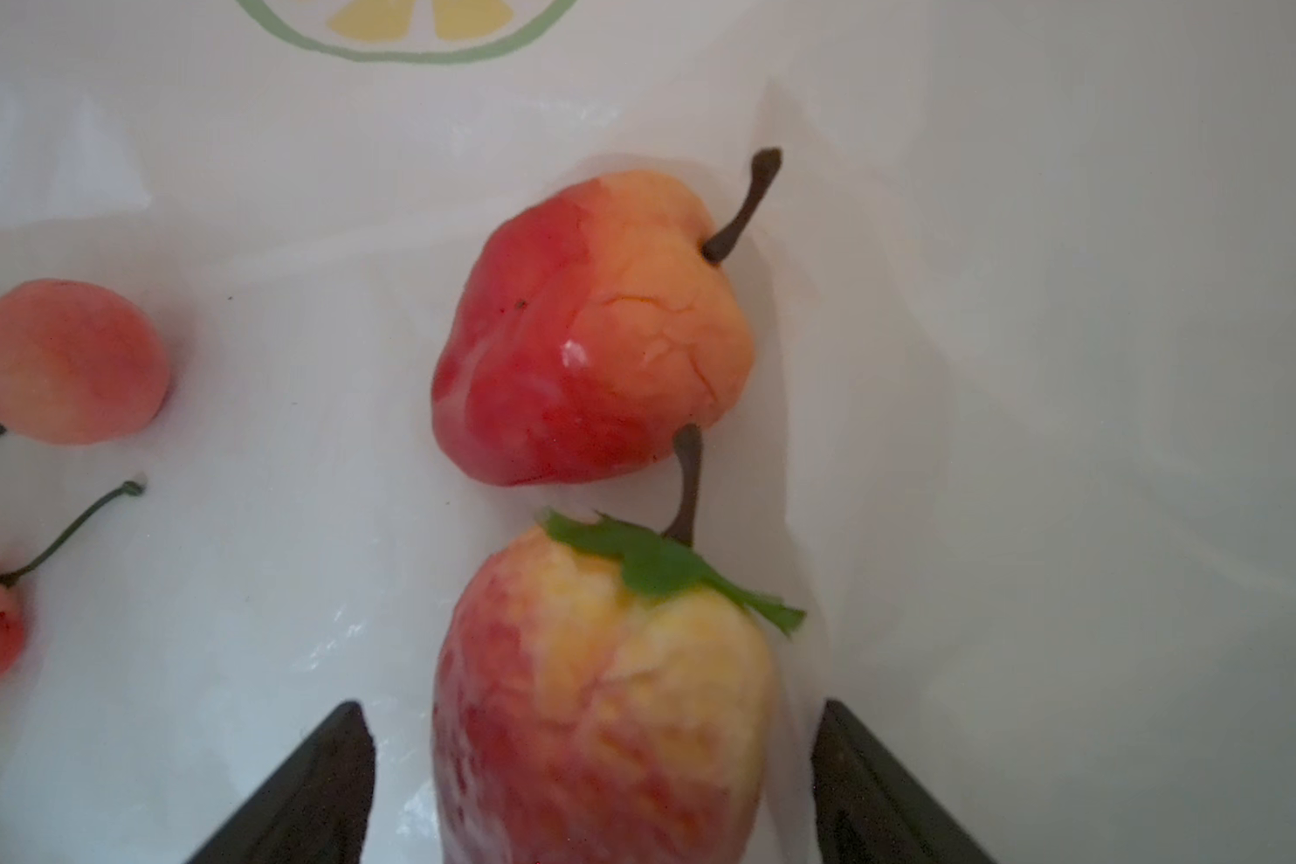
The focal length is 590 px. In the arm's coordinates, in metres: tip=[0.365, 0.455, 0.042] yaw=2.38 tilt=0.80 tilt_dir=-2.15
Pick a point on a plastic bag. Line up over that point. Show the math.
Plastic bag: pixel (1046, 299)
Spot straight below the gripper: (581, 737)
Offset right in the image ≈ 0.097 m
Offset up in the image ≈ 0.077 m
Image right, in the arm's axes = (cos(yaw), sin(yaw)) = (cos(2.38), sin(2.38)) = (-0.724, 0.690)
Image up, in the arm's axes = (-sin(yaw), cos(yaw)) = (-0.690, -0.724)
Move = offset right * image right + offset up * image up = 0.097 * (-0.724, 0.690) + 0.077 * (-0.690, -0.724) = (-0.123, 0.011) m
Goal = tip + move = (0.365, 0.455) + (-0.123, 0.011) = (0.242, 0.466) m
Length of the move = sqrt((-0.123)^2 + 0.011^2) = 0.123 m
Lined up already (within 0.02 m)? 0.123 >= 0.02, so no
